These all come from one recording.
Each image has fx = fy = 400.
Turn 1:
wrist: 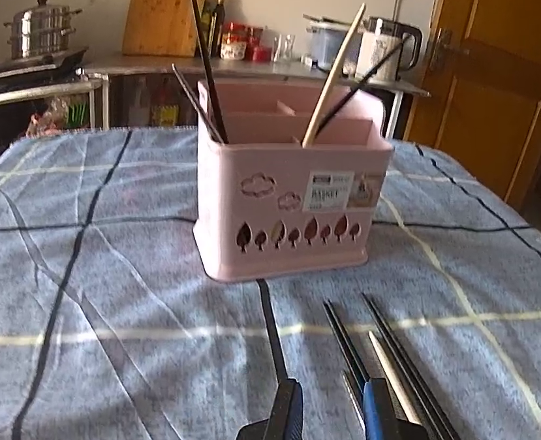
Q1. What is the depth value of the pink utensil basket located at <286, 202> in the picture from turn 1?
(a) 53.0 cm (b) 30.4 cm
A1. (b) 30.4 cm

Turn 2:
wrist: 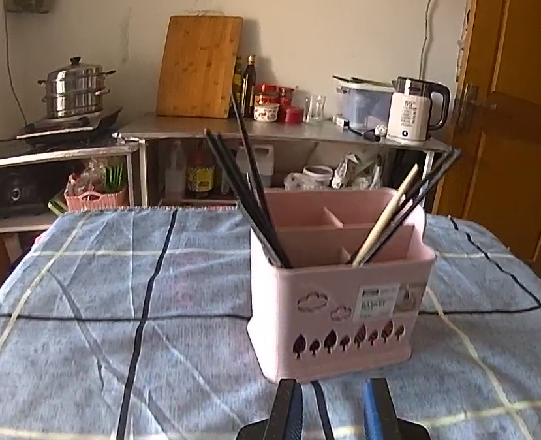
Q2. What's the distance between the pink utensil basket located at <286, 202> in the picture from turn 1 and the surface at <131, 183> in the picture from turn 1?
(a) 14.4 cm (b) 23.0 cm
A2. (b) 23.0 cm

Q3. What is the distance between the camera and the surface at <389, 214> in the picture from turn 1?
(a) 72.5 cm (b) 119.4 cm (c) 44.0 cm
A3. (c) 44.0 cm

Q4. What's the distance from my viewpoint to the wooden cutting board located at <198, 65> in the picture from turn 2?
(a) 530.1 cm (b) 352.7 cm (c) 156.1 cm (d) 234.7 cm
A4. (c) 156.1 cm

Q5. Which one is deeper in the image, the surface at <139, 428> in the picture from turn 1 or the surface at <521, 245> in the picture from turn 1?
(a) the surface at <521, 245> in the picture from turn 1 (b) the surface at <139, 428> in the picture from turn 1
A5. (a) the surface at <521, 245> in the picture from turn 1

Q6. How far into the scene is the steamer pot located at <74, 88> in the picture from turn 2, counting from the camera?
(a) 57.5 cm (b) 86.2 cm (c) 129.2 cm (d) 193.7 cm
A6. (c) 129.2 cm

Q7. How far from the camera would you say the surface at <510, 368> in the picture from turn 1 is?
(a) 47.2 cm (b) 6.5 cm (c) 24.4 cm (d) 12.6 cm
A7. (c) 24.4 cm

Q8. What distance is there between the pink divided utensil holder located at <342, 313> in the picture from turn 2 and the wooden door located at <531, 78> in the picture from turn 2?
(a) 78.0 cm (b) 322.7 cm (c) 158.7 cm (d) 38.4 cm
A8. (c) 158.7 cm

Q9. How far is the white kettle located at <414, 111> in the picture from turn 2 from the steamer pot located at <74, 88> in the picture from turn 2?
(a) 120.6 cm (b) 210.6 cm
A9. (a) 120.6 cm

